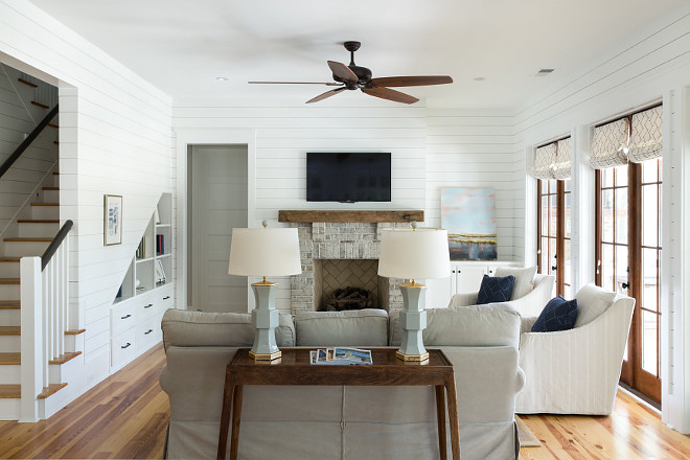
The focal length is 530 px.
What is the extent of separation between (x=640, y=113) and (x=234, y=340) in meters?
3.48

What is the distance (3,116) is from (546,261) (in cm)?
594

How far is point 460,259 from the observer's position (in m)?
6.92

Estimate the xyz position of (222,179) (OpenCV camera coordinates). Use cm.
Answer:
(-167, -69, 719)

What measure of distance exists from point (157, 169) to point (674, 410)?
5.36 m

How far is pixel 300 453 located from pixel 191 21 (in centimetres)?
309

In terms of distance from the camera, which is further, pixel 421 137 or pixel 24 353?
pixel 421 137

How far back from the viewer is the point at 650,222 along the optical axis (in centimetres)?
409

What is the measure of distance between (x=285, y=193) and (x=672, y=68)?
421 cm

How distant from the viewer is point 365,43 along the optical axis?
443cm

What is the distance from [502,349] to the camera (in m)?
2.79

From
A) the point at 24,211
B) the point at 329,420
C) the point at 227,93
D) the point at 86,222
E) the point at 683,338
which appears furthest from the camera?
the point at 227,93

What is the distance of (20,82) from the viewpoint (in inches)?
208

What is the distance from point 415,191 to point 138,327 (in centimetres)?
349

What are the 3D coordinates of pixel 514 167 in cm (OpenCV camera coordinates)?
(224, -82, 700)

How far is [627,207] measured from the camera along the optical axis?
4.37 m

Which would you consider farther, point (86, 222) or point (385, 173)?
point (385, 173)

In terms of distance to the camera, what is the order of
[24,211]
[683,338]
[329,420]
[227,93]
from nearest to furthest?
[329,420], [683,338], [24,211], [227,93]

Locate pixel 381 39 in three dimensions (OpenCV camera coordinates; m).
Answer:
(0.29, -1.56, 4.32)

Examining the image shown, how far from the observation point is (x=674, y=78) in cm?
353

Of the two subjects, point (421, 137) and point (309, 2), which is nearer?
point (309, 2)

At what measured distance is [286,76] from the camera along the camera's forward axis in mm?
5496

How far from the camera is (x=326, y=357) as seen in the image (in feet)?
8.77
